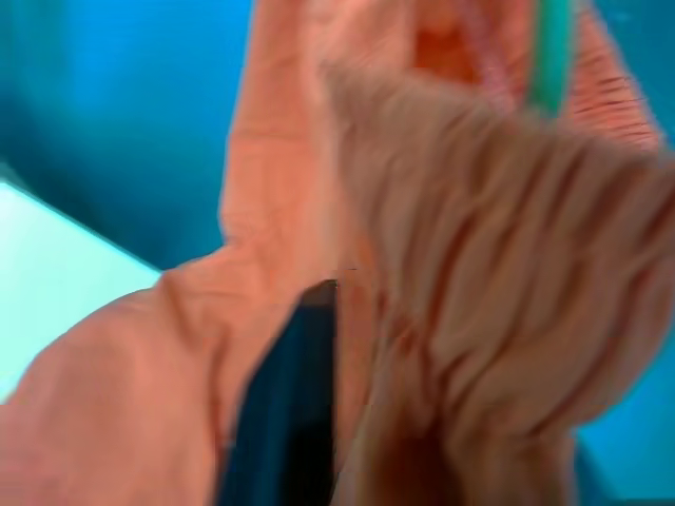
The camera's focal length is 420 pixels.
(1) What's the range from the camera to the surface at [319, 312]? No need to be exact.
Solution: About 8 centimeters.
(2) Where along the depth axis is the surface at [593, 110], counting from the camera? No need to be exact.
Solution: About 17 centimeters.
(3) Which is farther away in this picture, the surface at [54, 308] or the surface at [302, 354]?
Solution: The surface at [54, 308].
(4) How far back from the lens is the surface at [326, 344]? No need to be exact.
Solution: About 7 centimeters.
